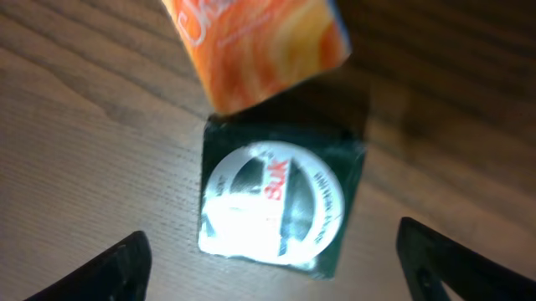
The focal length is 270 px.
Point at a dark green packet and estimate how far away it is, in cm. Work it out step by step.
Pixel: (281, 174)
Edges: (202, 192), (351, 207)
Apparent span = √((351 - 202)² + (207 - 192)²) = 150 px
Physical span ≈ 6.1 cm
Depth = focal length · physical span / apparent span = 270 · 6.1 / 150 = 11.0 cm
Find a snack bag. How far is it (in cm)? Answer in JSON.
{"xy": [263, 43], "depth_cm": 8.7}
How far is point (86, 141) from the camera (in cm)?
14.4
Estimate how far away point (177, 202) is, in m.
0.149
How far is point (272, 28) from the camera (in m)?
0.085
